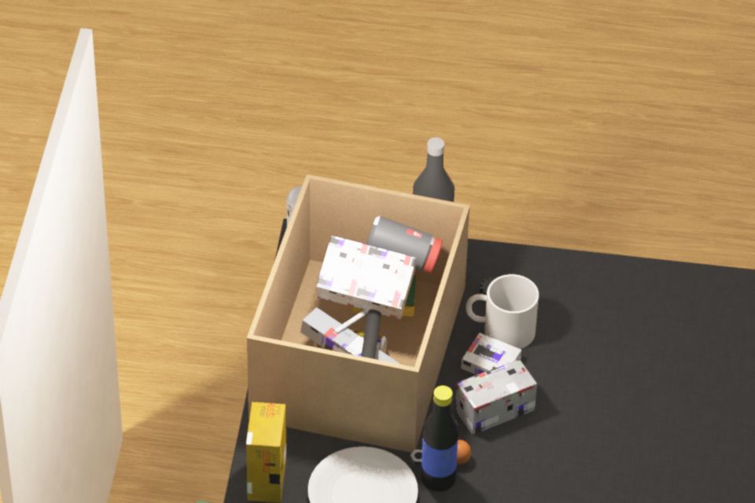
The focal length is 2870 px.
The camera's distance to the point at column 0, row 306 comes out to 4.7 metres.
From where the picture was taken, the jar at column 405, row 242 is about 5.1 metres away.
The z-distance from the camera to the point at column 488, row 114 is 6.6 metres.
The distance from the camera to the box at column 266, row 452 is 4.8 metres.
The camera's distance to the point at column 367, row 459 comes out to 5.0 metres.
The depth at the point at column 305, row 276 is 5.3 metres.
